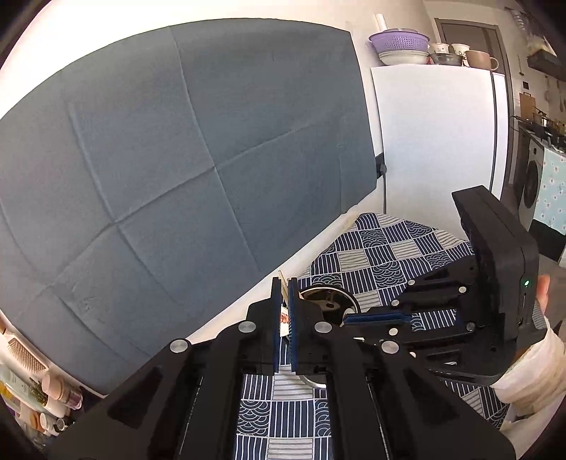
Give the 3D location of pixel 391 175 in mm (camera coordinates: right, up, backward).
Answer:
(453, 226, -804)

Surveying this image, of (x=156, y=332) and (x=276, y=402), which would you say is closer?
(x=276, y=402)

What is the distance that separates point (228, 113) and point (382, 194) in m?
0.73

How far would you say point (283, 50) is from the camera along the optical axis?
1.226 feet

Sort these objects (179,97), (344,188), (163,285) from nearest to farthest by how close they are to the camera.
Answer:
(179,97) < (163,285) < (344,188)

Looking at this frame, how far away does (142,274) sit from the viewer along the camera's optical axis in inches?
12.99

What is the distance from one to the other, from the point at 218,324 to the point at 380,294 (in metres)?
0.37

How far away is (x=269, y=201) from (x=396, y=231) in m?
0.38

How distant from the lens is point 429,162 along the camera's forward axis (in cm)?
64.4

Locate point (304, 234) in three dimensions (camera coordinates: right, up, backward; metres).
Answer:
(0.060, -0.011, -0.593)

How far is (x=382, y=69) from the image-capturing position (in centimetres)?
56.3

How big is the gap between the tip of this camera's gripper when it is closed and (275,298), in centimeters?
3.2

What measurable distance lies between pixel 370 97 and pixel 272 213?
578mm

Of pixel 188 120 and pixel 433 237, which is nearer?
pixel 188 120

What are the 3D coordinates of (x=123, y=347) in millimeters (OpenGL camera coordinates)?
(-340, -251, -324)

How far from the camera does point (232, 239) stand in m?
0.45

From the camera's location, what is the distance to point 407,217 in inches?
33.20

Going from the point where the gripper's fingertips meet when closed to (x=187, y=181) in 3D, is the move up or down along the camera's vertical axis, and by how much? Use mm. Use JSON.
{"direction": "up", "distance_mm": 120}

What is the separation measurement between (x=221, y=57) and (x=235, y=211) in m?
0.31

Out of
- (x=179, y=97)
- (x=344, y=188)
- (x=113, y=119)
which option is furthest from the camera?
(x=344, y=188)

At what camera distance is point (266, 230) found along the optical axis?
49.9 cm

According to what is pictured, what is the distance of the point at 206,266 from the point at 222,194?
0.485 ft

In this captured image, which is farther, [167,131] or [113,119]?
[167,131]

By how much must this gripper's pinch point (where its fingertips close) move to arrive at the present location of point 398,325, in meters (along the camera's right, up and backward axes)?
(0.092, -0.040, -0.011)

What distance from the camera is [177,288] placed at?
38.7 centimetres

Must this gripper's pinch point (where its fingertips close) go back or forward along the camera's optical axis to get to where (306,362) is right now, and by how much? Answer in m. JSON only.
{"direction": "back", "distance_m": 0.064}

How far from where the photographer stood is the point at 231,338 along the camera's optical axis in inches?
2.80
